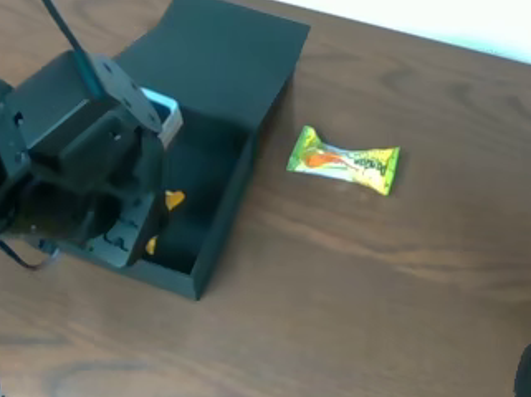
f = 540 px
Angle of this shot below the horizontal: 64°
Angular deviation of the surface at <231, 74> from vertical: 62°
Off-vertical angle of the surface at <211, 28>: 89°
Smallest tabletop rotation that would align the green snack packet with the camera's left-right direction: 17°
